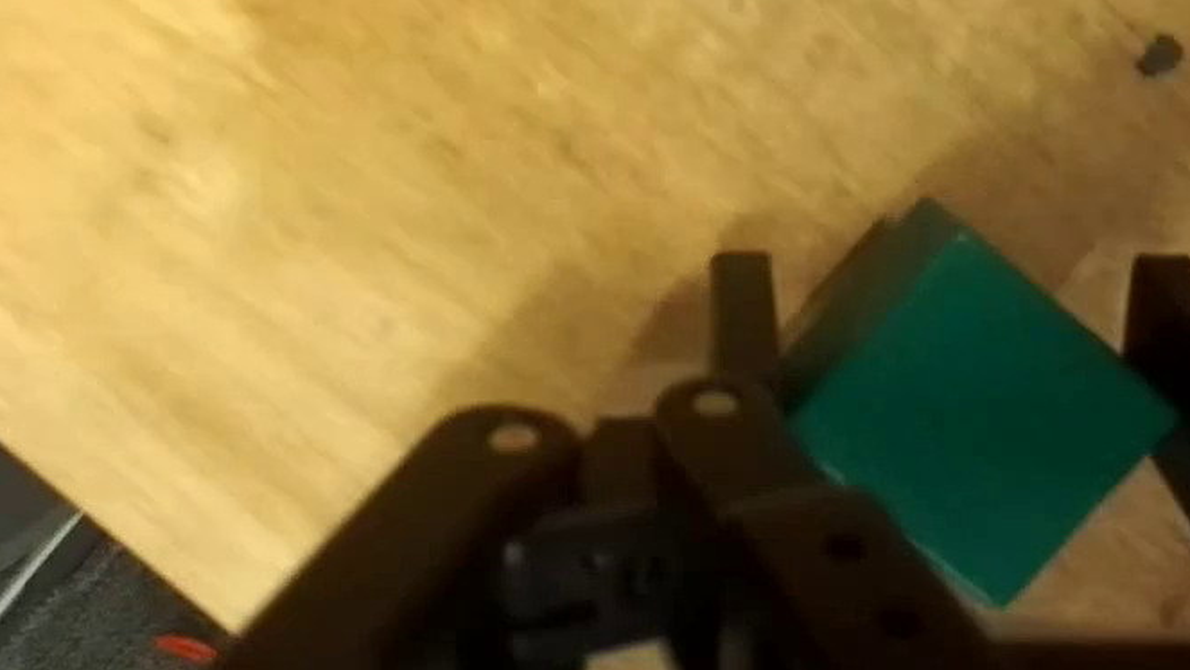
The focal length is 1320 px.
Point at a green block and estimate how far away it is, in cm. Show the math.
Position in the image: (973, 412)
Opposite edges: (826, 287), (1089, 513)
Apparent size = sqrt((1089 - 826)^2 + (513 - 287)^2) = 347 px
Actual size: about 4.3 cm
Depth = focal length * actual size / apparent size = 1320 * 4.3 / 347 = 16.4 cm
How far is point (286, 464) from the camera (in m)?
0.19
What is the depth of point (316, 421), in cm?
18.6
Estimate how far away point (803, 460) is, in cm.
11.5
